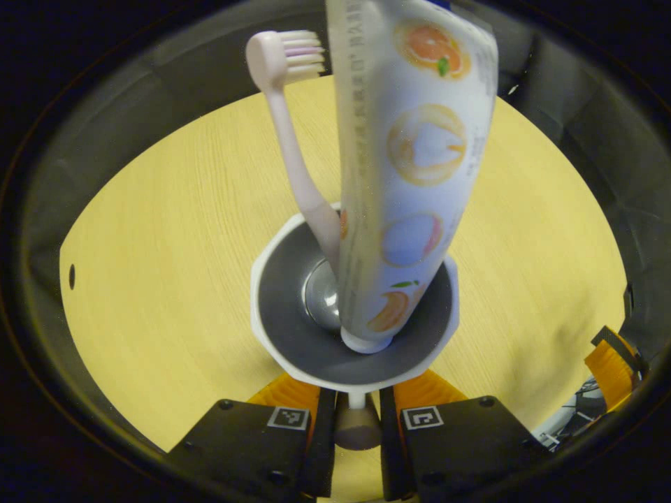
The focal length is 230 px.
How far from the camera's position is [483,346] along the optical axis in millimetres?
161

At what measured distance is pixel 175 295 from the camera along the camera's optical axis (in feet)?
0.611

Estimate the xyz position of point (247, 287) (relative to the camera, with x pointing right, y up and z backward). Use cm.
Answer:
(-7.9, -3.6, -18.6)

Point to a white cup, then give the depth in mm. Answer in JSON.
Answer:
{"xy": [295, 356], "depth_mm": 97}

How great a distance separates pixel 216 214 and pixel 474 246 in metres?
0.257

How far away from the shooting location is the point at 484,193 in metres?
0.197

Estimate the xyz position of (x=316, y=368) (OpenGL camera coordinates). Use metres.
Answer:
(-0.011, -0.065, -0.096)

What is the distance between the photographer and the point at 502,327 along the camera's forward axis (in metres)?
0.164

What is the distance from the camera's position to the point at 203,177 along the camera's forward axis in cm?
21.5

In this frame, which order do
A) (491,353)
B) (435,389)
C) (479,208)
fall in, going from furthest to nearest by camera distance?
(479,208)
(491,353)
(435,389)

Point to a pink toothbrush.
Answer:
(295, 160)

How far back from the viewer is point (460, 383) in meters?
0.153

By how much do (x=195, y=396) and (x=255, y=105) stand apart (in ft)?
1.408

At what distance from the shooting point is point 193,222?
0.201 m

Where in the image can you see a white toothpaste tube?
(417, 175)

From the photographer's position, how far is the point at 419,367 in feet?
0.277

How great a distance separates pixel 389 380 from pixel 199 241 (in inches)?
8.31

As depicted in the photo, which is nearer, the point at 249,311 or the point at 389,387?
the point at 389,387

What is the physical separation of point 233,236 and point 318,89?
0.836 ft
